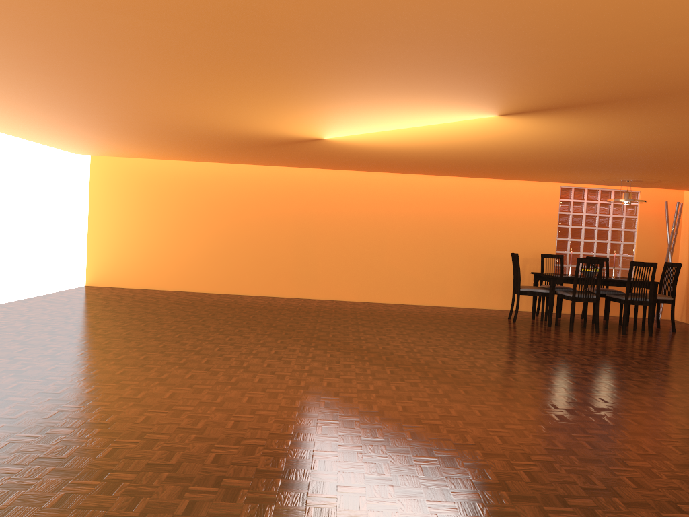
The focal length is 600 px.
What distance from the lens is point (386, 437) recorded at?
276 cm

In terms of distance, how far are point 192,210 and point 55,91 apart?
4.29 m

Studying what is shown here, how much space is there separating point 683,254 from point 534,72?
6432mm

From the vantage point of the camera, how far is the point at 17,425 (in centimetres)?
264

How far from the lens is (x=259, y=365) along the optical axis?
4048 millimetres

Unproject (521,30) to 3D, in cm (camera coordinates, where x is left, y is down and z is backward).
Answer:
(-65, -84, -220)

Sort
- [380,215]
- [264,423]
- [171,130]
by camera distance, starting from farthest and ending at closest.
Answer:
[380,215] > [171,130] > [264,423]

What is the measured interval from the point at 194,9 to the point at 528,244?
6661 mm

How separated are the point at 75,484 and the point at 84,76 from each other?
2.24 meters

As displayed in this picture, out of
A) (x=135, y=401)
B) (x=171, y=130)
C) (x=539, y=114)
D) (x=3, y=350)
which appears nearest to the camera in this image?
(x=135, y=401)

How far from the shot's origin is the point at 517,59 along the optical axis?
2.55 meters

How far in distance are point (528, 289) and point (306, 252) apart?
292 centimetres

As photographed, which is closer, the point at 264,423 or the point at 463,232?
the point at 264,423

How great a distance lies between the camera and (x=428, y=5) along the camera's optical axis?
6.61 ft

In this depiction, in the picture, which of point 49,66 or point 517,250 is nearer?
point 49,66

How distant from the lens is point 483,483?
2306 millimetres

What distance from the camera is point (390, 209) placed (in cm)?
803

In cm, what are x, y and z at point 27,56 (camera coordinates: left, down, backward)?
(158, -101, -298)

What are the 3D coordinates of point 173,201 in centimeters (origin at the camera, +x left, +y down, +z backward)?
(229, -76, -802)

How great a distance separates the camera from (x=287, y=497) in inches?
82.2

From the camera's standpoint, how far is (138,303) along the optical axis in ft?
21.8

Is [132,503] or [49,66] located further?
[49,66]

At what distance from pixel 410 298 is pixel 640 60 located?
228 inches
